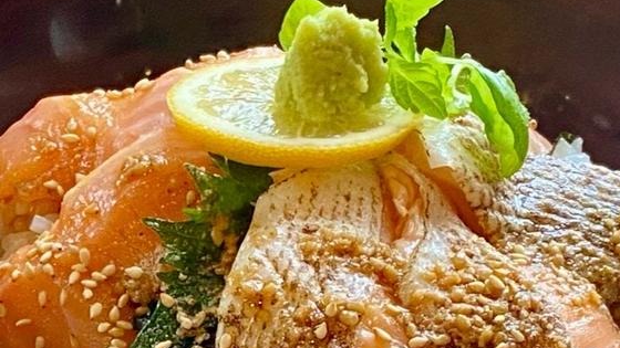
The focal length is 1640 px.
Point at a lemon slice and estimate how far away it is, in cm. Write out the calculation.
Pixel: (254, 125)
Opposite edges: (167, 94), (398, 143)
Size in pixels = √((398 − 167)² + (143 − 94)²) = 236 px
Actual size ≈ 5.2 cm
Depth = focal length × actual size / size in pixels = 1640 × 5.2 / 236 = 36.1 cm
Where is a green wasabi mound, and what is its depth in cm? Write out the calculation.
Pixel: (330, 71)
Opposite edges: (295, 125), (364, 19)
Size in pixels = √((364 − 295)² + (125 − 19)²) = 126 px
Actual size ≈ 2.8 cm
Depth = focal length × actual size / size in pixels = 1640 × 2.8 / 126 = 36.4 cm
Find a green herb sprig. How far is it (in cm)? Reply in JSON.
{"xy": [438, 75], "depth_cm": 36.6}
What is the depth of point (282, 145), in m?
0.351
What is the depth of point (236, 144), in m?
0.355
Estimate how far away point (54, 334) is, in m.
0.363
